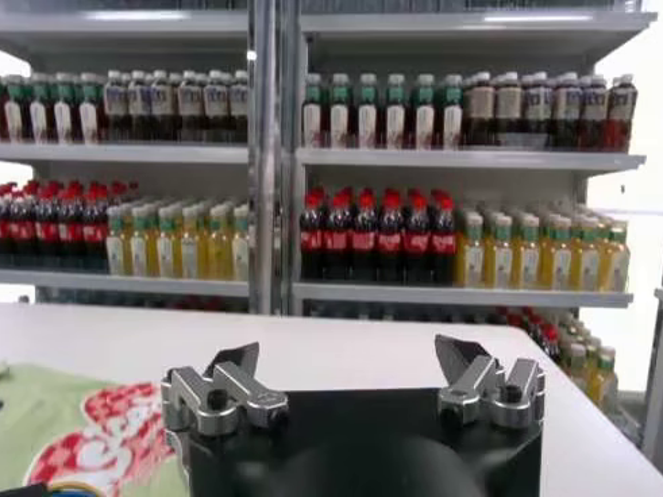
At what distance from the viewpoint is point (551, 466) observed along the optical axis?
0.36 metres

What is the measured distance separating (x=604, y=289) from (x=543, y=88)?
1.777 ft

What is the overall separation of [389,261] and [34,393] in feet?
2.90

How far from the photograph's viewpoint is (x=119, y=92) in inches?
48.22

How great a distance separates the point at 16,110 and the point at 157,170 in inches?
16.43

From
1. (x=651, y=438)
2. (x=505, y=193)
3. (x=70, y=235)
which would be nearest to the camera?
(x=651, y=438)

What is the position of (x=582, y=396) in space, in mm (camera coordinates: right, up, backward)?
(271, -160, -474)

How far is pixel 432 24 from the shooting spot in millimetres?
1124

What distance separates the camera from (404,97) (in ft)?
3.84

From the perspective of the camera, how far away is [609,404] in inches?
46.24

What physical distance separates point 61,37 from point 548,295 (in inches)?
60.53

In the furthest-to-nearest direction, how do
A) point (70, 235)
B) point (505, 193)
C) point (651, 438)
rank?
1. point (505, 193)
2. point (70, 235)
3. point (651, 438)

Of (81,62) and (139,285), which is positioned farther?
(81,62)

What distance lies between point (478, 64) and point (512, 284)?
0.70m

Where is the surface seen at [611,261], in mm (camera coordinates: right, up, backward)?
(715, -33, -1127)

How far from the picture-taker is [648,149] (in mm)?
1484

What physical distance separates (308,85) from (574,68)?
861 mm

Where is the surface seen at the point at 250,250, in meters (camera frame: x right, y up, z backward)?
(-0.208, -0.006, -1.153)

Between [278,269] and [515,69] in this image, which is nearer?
[278,269]

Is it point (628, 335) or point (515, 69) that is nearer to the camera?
point (515, 69)

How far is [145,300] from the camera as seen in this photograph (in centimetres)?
143.7

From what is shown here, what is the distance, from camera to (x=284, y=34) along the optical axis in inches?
42.86

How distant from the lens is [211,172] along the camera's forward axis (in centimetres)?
152.8
